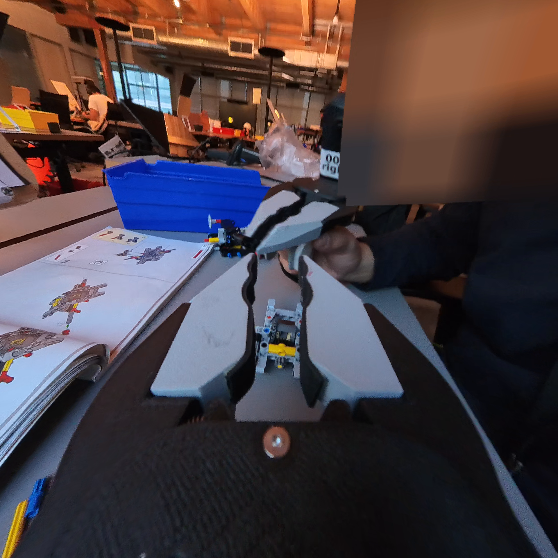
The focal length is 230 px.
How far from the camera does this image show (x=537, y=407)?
187 mm

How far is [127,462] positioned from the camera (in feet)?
0.155

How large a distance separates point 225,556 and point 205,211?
0.461 m

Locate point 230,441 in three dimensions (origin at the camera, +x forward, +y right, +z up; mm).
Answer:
(50, -10, -35)

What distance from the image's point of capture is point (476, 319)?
0.794 ft

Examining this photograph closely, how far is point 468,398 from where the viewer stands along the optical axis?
24.2 centimetres

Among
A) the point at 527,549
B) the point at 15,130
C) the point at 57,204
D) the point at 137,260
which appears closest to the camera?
the point at 527,549

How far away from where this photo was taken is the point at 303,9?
432.0 cm

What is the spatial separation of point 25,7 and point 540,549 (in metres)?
8.908

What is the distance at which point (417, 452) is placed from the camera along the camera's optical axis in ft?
0.162

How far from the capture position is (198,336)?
80 millimetres

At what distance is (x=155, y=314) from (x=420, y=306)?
1050 millimetres

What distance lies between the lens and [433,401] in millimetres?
61

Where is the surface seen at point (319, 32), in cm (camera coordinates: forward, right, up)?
(492.9, 86.0, 519.8)

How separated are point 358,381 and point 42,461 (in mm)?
193

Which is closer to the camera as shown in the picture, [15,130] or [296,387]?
[296,387]

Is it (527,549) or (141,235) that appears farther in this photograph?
(141,235)
